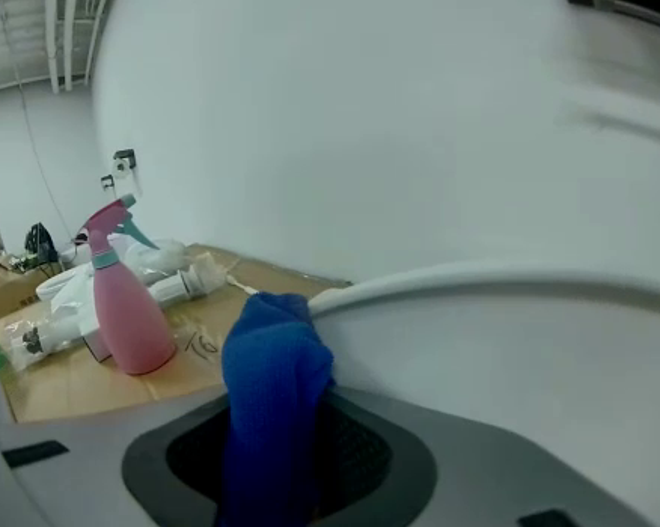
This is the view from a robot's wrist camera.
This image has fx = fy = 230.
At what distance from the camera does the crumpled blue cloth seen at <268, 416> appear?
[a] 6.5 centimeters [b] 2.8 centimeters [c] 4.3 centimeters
[a] 6.5 centimeters
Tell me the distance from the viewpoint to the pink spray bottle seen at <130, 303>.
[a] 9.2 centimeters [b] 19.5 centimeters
[b] 19.5 centimeters
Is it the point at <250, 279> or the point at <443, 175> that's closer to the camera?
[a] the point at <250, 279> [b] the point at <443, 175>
[b] the point at <443, 175>
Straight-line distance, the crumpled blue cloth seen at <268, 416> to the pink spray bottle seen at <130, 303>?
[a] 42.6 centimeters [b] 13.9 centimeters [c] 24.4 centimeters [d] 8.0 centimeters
[c] 24.4 centimeters
